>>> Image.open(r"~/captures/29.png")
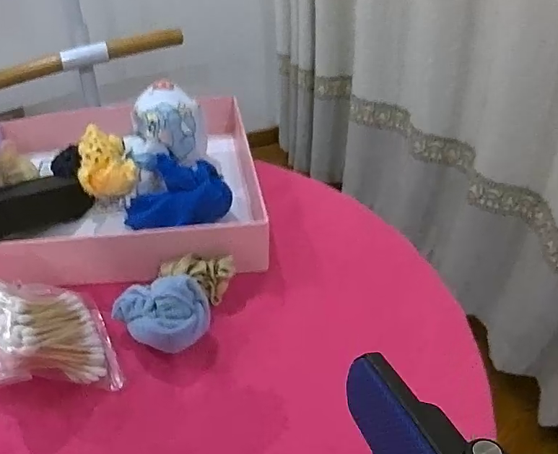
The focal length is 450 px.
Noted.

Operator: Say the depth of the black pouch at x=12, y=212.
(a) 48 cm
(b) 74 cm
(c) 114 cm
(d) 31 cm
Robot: (d) 31 cm
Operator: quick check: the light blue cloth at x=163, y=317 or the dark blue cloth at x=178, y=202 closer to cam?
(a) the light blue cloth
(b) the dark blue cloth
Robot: (a) the light blue cloth
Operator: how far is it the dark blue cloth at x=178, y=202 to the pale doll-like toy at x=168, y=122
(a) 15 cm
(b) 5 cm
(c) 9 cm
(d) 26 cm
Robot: (c) 9 cm
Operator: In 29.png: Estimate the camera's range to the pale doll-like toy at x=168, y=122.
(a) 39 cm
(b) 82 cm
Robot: (a) 39 cm
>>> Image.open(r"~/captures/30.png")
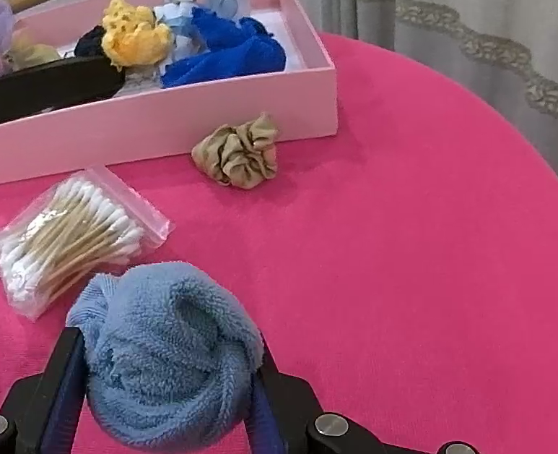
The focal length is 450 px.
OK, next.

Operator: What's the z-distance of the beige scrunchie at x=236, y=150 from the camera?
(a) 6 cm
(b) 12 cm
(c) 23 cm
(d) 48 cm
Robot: (c) 23 cm
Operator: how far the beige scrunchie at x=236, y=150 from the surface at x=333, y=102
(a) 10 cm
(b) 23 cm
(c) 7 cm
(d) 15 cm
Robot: (c) 7 cm
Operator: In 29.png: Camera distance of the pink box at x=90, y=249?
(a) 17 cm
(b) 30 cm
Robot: (b) 30 cm
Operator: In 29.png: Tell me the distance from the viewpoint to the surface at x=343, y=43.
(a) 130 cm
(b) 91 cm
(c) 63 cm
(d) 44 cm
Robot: (a) 130 cm
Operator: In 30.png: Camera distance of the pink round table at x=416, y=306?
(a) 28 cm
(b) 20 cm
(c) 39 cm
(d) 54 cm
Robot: (b) 20 cm
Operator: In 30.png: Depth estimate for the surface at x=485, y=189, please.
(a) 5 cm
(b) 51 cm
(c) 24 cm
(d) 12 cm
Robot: (c) 24 cm
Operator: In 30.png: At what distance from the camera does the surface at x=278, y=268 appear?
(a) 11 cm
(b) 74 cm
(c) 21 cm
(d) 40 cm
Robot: (c) 21 cm
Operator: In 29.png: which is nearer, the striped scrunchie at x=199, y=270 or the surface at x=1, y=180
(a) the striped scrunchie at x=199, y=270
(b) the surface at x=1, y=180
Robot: (a) the striped scrunchie at x=199, y=270
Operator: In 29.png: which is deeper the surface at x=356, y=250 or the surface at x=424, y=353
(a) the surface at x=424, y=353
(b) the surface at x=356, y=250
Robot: (b) the surface at x=356, y=250
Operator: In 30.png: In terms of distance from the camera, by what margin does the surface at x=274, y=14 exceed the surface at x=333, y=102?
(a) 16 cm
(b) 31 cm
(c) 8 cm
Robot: (a) 16 cm
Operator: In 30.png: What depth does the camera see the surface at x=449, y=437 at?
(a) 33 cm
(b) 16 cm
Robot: (b) 16 cm
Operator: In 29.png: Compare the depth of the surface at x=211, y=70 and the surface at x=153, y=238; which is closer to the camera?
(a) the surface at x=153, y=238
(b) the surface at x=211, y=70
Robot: (a) the surface at x=153, y=238
